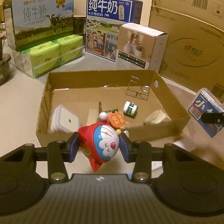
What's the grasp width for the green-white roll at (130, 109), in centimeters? 3.8 centimeters
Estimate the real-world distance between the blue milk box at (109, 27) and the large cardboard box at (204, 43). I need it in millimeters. 378 millimeters
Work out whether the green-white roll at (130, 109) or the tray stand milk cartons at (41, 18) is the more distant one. the tray stand milk cartons
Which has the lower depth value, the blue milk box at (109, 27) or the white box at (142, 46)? the white box
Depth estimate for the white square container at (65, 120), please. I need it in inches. 11.0 inches
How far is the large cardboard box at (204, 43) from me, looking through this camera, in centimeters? 36.9 centimeters
